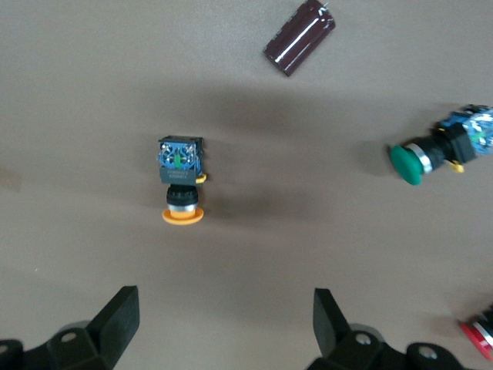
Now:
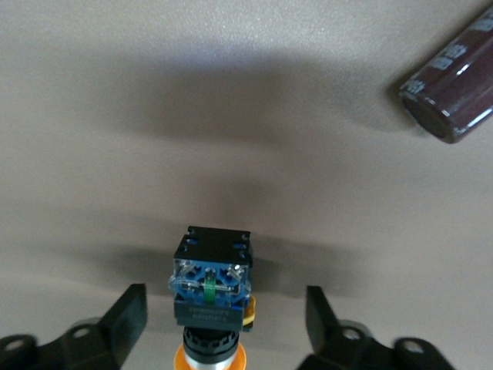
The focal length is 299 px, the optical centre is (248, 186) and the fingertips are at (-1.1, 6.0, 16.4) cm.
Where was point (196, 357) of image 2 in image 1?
[172, 202]
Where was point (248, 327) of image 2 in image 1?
[199, 185]
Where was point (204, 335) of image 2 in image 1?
[176, 189]
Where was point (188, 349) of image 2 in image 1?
[168, 200]
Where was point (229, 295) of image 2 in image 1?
[187, 162]
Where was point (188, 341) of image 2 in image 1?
[168, 195]
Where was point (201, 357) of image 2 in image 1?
[175, 202]
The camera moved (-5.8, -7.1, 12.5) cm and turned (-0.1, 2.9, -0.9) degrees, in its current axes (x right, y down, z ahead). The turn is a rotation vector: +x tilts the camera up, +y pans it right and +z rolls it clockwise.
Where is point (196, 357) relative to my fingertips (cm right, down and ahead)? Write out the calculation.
In image 1: (172, 202)
Lens distortion: small
Without the rotation = (172, 202) rotated by (0.1, -2.9, 0.9) degrees = (155, 200)
Disparity in y = 200 − 357 = -157 px
Pixels from centre = 200 − 186 = 14 px
Depth = (focal length × move down − pixels from centre × move ahead) / disparity = (299 × (-7.1) − 14 × 12.5) / (-157) = (-2122.9 − 175) / (-157) = -2297.9 / (-157) = 14.6 cm
Right of the camera = (x − centre x) × depth / focal length = (196 − 248) × 14.6 / 299 = -2.5 cm
Down from the camera = (y − centre y) × depth / focal length = (357 − 186) × 14.6 / 299 = 8.3 cm
From the fingertips = (right, down, depth) − fingertips = (-2.5, 8.3, 14.6) − (-1.1, 6.0, 16.4) = (-1.4, 2.3, -1.8) cm
Is that point where the fingertips would close? no
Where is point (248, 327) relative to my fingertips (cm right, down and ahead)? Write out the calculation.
In image 1: (199, 185)
Lens distortion: small
Without the rotation = (199, 185) rotated by (0.1, -2.9, 0.9) degrees = (183, 184)
Disparity in y = 184 − 327 = -143 px
Pixels from centre = 184 − 186 = -2 px
Depth = (focal length × move down − pixels from centre × move ahead) / disparity = (299 × (-7.1) − (-2) × 12.5) / (-143) = (-2122.9 − (-25)) / (-143) = -2097.9 / (-143) = 14.7 cm
Right of the camera = (x − centre x) × depth / focal length = (248 − 248) × 14.7 / 299 = 0.0 cm
Down from the camera = (y − centre y) × depth / focal length = (327 − 186) × 14.7 / 299 = 6.9 cm
From the fingertips = (right, down, depth) − fingertips = (0.0, 6.9, 14.7) − (-1.1, 6.0, 16.4) = (1.1, 0.9, -1.7) cm
Is that point where the fingertips would close? yes
